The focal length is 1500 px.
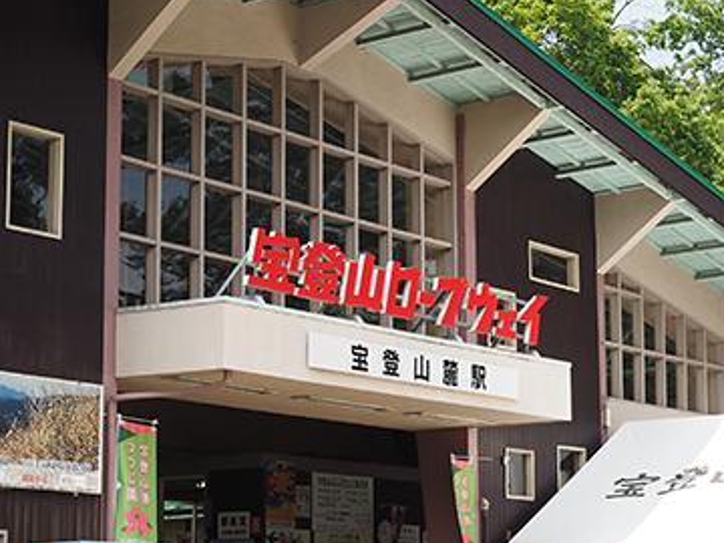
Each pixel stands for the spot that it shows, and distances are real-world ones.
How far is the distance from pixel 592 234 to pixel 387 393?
715 cm

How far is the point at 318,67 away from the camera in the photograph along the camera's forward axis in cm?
1735

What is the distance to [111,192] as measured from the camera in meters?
14.8

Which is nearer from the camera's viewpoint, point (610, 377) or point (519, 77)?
point (519, 77)

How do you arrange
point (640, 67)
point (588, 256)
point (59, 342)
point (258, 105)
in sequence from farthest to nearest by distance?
1. point (640, 67)
2. point (588, 256)
3. point (258, 105)
4. point (59, 342)

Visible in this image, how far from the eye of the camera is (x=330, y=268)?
14841 millimetres

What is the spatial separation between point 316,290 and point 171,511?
28.1ft

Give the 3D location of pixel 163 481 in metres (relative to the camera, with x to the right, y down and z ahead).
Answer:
(-2.97, 3.15, 22.34)

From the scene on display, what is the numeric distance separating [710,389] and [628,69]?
1597 cm

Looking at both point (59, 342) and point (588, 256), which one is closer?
point (59, 342)

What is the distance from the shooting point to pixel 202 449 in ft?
68.2

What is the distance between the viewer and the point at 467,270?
19.1 metres

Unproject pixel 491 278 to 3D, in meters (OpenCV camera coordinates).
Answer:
(1.71, 0.09, 19.72)

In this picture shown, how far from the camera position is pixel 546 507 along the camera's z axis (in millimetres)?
19496

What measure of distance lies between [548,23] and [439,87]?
20.0 meters

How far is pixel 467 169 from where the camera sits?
63.5ft

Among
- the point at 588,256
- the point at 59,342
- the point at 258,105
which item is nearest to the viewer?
the point at 59,342

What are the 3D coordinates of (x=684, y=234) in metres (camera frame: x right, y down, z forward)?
(4.86, -0.56, 22.57)

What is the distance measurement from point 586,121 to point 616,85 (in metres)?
20.8

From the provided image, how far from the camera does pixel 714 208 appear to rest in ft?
70.1

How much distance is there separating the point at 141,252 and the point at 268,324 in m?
1.92

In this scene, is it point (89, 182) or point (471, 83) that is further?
point (471, 83)

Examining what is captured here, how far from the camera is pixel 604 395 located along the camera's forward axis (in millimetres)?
21477
